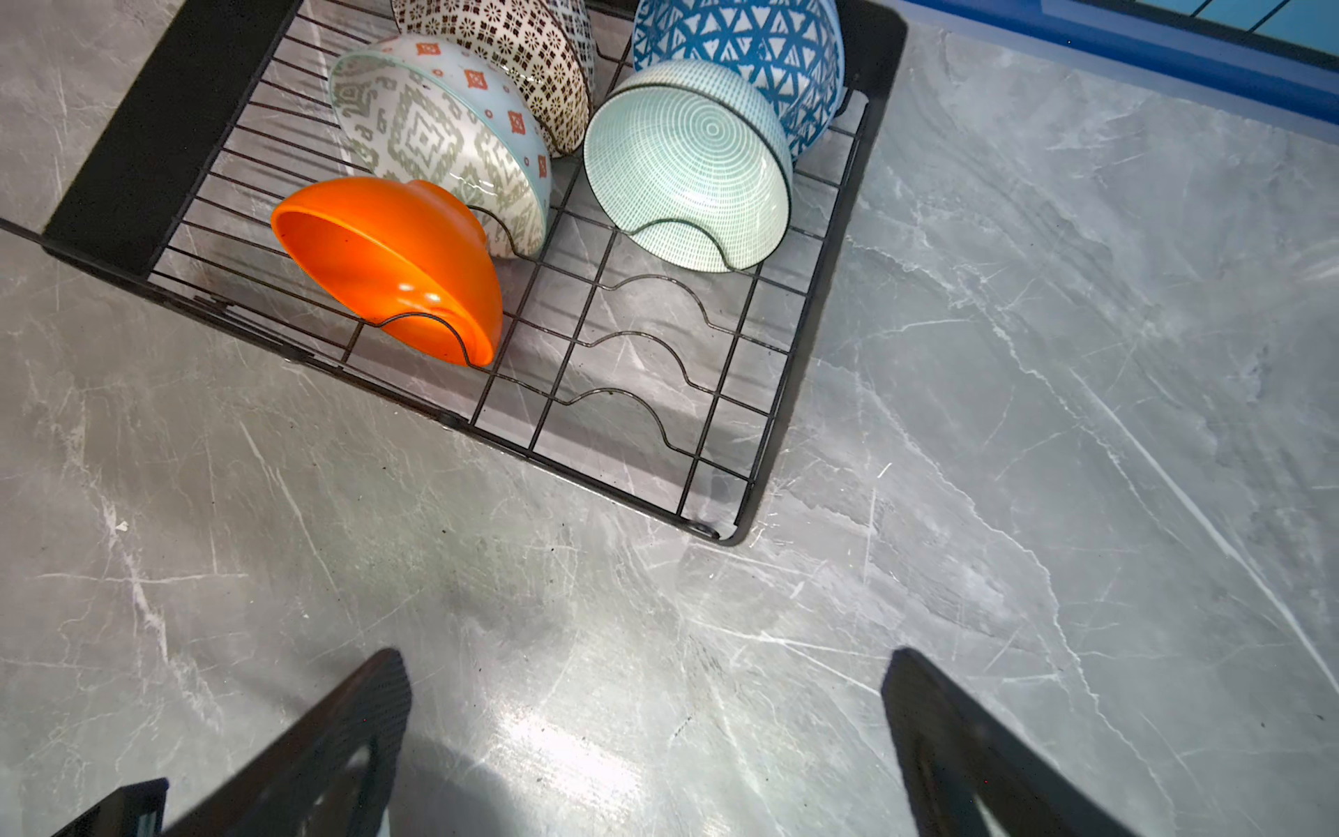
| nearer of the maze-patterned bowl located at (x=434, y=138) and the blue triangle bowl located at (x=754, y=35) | The blue triangle bowl |
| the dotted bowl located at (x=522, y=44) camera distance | 23.2cm |
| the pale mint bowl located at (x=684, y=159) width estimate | 10.5cm |
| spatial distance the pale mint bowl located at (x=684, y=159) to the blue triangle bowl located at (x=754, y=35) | 6.3cm |
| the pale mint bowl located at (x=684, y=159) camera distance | 26.2cm |
